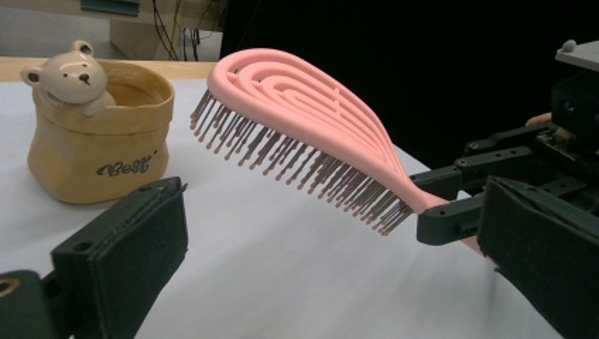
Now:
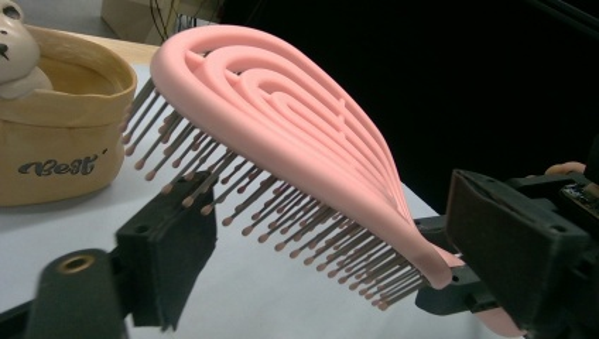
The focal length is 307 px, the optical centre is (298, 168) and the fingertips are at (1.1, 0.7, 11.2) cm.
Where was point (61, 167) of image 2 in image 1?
[126, 167]
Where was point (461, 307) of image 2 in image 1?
[453, 235]
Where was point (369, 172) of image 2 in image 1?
[362, 138]
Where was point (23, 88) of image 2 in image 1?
[98, 106]
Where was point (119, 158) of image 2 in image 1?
[165, 157]
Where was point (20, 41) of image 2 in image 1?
[94, 70]
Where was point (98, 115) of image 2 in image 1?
[149, 122]
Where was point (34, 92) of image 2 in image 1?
[105, 108]
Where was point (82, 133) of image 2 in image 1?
[139, 138]
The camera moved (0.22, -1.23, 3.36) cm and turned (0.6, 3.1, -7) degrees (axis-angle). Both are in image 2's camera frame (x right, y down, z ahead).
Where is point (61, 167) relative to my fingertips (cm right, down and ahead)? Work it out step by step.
Match in image 1: (126, 167)
Lens distortion: small
Without the rotation = (126, 167) rotated by (-0.6, -3.1, 7) degrees = (105, 148)
Disparity in x = 105 − 61 = 44 px
Pixels from centre = 105 − 298 = -193 px
Depth = (focal length × move right − pixels from centre × move ahead) ÷ disparity = (307 × 0.22 − (-193) × 3.36) ÷ 44 = (67.54 − (-648.48)) ÷ 44 = 716.02 ÷ 44 = 16.3 cm
Right of the camera = (x − centre x) × depth ÷ focal length = (61 − 298) × 16.3 ÷ 307 = -12.6 cm
Down from the camera = (y − centre y) × depth ÷ focal length = (167 − 168) × 16.3 ÷ 307 = -0.1 cm
Offset = (right, down, depth) − fingertips = (-12.6, -0.1, 16.3) − (1.1, 0.7, 11.2) = (-13.7, -0.8, 5.1) cm
Would closing now pinch that exact spot? no
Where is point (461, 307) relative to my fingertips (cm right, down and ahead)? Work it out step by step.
Match in image 1: (453, 235)
Lens distortion: small
Without the rotation = (453, 235) rotated by (-0.6, -3.1, 7) degrees = (424, 254)
Disparity in y = 254 − 307 = -53 px
Pixels from centre = 254 − 168 = 86 px
Depth = (focal length × move down − pixels from centre × move ahead) ÷ disparity = (307 × (-1.23) − 86 × 3.36) ÷ (-53) = (-377.61 − 288.96) ÷ (-53) = -666.57 ÷ (-53) = 12.6 cm
Right of the camera = (x − centre x) × depth ÷ focal length = (461 − 298) × 12.6 ÷ 307 = 6.7 cm
Down from the camera = (y − centre y) × depth ÷ focal length = (307 − 168) × 12.6 ÷ 307 = 5.7 cm
Offset = (right, down, depth) − fingertips = (6.7, 5.7, 12.6) − (1.1, 0.7, 11.2) = (5.6, 5.0, 1.4) cm
Would closing now pinch that exact spot? no
